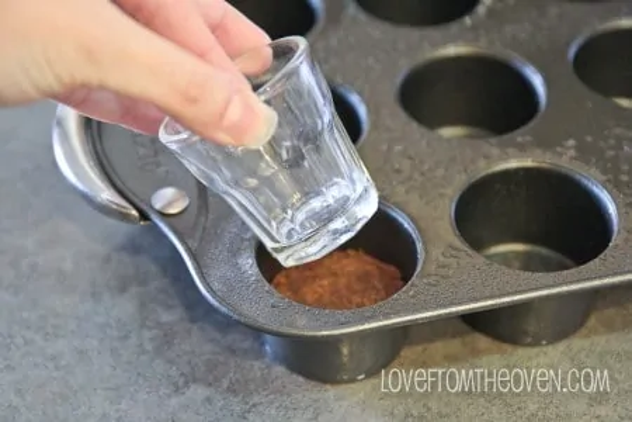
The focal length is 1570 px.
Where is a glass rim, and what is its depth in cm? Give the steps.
Pixel: (259, 92)
Edges: (162, 141), (306, 41)
Span in the image = √((306 − 162)² + (141 − 41)²) = 175 px
Actual span ≈ 4.5 cm
Depth = focal length × actual span ÷ span in the image = 1570 × 4.5 ÷ 175 = 40.4 cm
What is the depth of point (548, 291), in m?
0.425
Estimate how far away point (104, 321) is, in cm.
46.5
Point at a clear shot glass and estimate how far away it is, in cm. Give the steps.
Pixel: (288, 166)
Edges: (252, 51), (319, 256)
Span in the image = √((319 − 252)² + (256 − 51)²) = 216 px
Actual span ≈ 5.8 cm
Depth = focal length × actual span ÷ span in the image = 1570 × 5.8 ÷ 216 = 42.2 cm
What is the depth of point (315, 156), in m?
0.424
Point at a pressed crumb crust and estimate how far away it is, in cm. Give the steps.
Pixel: (340, 282)
Edges: (273, 284), (400, 279)
Span in the image = √((400 − 273)² + (284 − 279)²) = 127 px
Actual span ≈ 3.8 cm
Depth = focal length × actual span ÷ span in the image = 1570 × 3.8 ÷ 127 = 47.0 cm
